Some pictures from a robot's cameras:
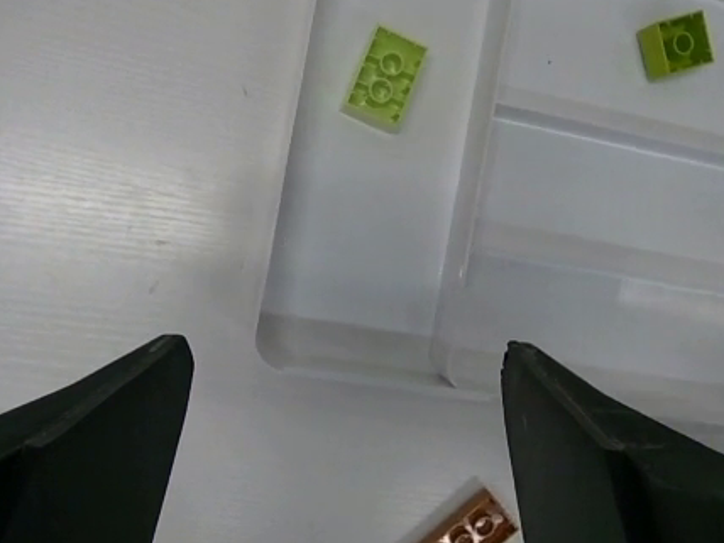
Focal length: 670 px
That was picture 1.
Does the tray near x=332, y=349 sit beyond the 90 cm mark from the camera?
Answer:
nope
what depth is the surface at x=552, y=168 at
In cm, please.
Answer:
Looks like 40.3 cm.
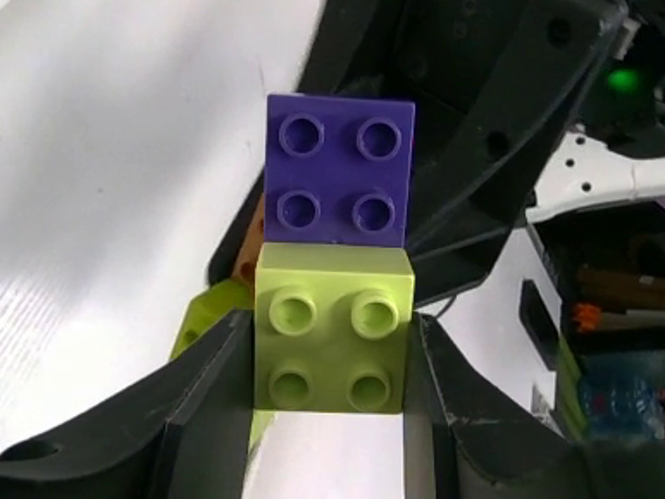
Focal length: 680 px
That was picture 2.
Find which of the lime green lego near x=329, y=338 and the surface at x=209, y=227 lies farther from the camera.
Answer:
The surface at x=209, y=227, by depth.
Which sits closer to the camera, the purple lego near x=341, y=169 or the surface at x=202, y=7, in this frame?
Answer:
That would be the purple lego near x=341, y=169.
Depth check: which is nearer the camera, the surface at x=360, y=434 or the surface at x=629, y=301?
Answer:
I'd say the surface at x=360, y=434.
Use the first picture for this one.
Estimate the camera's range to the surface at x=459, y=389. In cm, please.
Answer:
Roughly 39.6 cm from the viewpoint.
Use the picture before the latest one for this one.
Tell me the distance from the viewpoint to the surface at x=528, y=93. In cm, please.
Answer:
Roughly 39.6 cm.
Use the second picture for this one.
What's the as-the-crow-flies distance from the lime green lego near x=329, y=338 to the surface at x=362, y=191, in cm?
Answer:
I'd say 3.2 cm.
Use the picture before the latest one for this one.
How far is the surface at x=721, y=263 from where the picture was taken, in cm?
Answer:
That's 42.7 cm.
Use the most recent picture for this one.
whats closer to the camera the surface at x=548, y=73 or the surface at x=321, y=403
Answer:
The surface at x=321, y=403.
